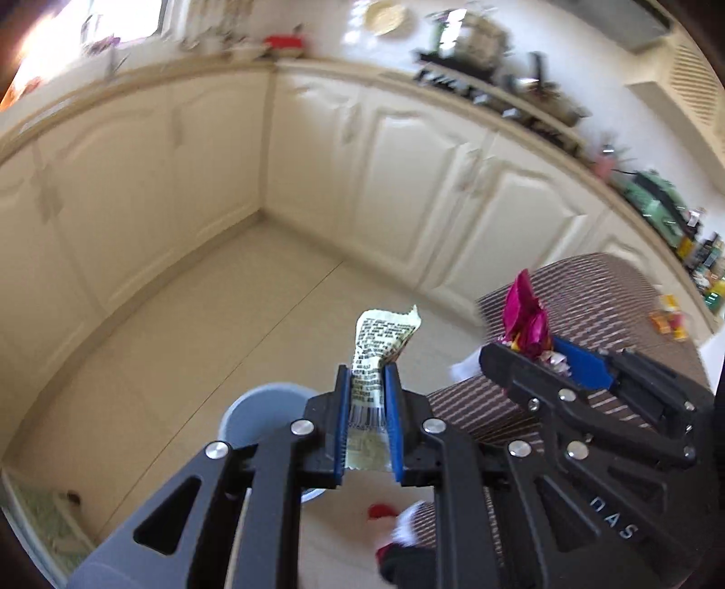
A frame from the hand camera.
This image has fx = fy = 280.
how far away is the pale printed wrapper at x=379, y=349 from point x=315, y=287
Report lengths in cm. 97.2 cm
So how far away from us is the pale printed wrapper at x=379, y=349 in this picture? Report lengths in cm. 11.8 cm
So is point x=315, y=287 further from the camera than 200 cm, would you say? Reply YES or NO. NO
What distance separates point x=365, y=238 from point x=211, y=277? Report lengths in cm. 62.1 cm
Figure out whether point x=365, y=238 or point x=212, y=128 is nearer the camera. point x=212, y=128
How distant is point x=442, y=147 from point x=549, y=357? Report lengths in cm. 77.3 cm
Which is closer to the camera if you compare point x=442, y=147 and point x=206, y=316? point x=442, y=147
